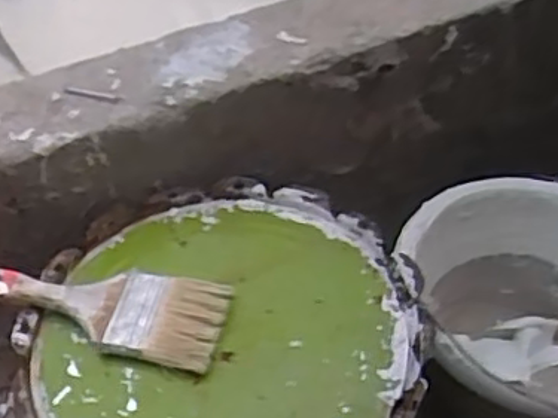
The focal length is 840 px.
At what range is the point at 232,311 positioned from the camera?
25.54 inches

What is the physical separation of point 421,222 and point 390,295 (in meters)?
0.138

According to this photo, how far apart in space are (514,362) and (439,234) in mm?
175

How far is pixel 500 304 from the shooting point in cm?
87.4

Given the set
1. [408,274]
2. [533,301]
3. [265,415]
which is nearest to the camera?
[265,415]

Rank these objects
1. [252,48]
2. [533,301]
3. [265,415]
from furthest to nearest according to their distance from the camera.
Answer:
[533,301] → [252,48] → [265,415]

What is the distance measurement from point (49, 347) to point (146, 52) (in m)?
0.266

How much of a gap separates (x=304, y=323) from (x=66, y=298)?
185 mm

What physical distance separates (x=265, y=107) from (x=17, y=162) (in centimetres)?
21.2

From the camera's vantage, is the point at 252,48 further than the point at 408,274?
Yes

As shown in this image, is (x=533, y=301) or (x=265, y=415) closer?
(x=265, y=415)

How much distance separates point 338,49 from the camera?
73.7 centimetres

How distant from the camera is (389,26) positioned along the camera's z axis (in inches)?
29.26

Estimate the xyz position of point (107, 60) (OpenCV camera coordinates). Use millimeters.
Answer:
(-148, -128, 736)

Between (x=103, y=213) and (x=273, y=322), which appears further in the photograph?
(x=103, y=213)

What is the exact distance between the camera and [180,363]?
2.010ft

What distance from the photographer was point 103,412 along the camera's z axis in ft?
1.974

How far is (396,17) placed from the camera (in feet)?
2.456

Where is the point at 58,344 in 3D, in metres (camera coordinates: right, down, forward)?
(-0.170, 0.104, 0.643)

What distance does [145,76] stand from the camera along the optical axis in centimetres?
71.7

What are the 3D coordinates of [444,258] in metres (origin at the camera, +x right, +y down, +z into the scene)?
(0.158, 0.047, 0.809)

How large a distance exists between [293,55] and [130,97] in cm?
14.4

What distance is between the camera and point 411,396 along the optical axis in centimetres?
60.0
